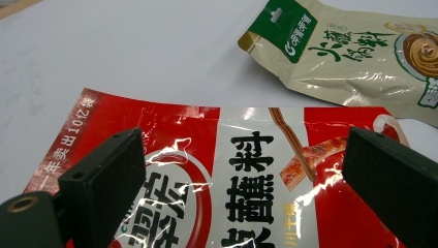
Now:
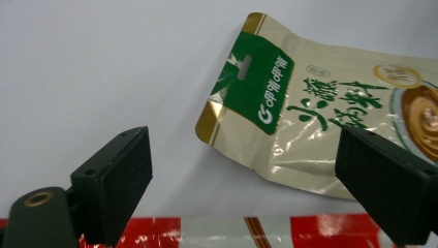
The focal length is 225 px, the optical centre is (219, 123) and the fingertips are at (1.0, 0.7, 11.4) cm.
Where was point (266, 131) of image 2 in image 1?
[290, 60]
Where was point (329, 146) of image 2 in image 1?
[339, 70]
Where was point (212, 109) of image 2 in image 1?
[250, 35]
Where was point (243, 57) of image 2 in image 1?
[275, 9]
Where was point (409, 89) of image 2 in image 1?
[413, 34]
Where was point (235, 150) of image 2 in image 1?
[265, 61]
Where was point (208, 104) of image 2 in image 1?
[247, 32]
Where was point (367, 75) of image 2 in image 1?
[378, 28]
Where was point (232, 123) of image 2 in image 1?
[264, 47]
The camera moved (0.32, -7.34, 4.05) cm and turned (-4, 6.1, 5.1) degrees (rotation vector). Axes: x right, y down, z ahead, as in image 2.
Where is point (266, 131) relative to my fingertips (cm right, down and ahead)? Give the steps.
Match in image 1: (290, 60)
Lens distortion: small
With the camera's turn undone = (290, 60) rotated by (4, -6.1, -5.1) degrees = (259, 40)
Disparity in y = 40 - 131 = -91 px
Pixels from centre = 40 - 123 = -83 px
Depth = (focal length × move down - pixels from centre × move ahead) / disparity = (225 × (-7.34) - (-83) × 4.05) / (-91) = (-1651.5 - (-336.15)) / (-91) = -1315.35 / (-91) = 14.5 cm
Right of the camera = (x - centre x) × depth / focal length = (266 - 219) × 14.5 / 225 = 3.0 cm
Down from the camera = (y - centre y) × depth / focal length = (131 - 123) × 14.5 / 225 = 0.5 cm
Offset = (right, down, depth) - fingertips = (3.0, 0.5, 14.5) - (1.0, 0.7, 11.4) = (2.0, -0.2, 3.1) cm
Between the fingers? no
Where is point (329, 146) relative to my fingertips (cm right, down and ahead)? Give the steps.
Match in image 1: (339, 70)
Lens distortion: small
With the camera's turn undone = (339, 70) rotated by (4, -6.1, -5.1) degrees = (306, 47)
Disparity in y = 47 - 146 = -99 px
Pixels from centre = 47 - 123 = -76 px
Depth = (focal length × move down - pixels from centre × move ahead) / disparity = (225 × (-7.34) - (-76) × 4.05) / (-99) = (-1651.5 - (-307.8)) / (-99) = -1343.7 / (-99) = 13.6 cm
Right of the camera = (x - centre x) × depth / focal length = (329 - 219) × 13.6 / 225 = 6.6 cm
Down from the camera = (y - centre y) × depth / focal length = (146 - 123) × 13.6 / 225 = 1.4 cm
Offset = (right, down, depth) - fingertips = (6.6, 1.4, 13.6) - (1.0, 0.7, 11.4) = (5.6, 0.7, 2.2) cm
Between the fingers? no
